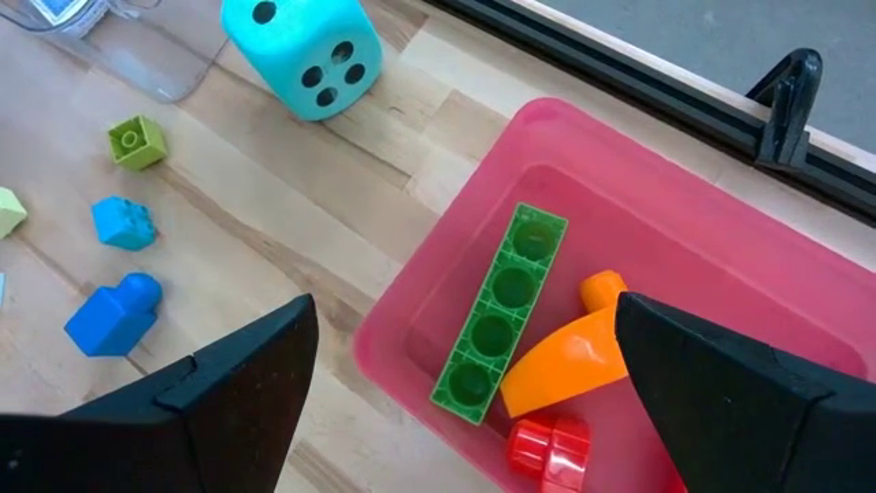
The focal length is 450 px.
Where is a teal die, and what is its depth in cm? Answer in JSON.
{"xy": [301, 52], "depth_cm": 27.6}
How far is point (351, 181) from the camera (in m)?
0.332
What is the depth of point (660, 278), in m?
0.284
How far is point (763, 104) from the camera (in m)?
0.293
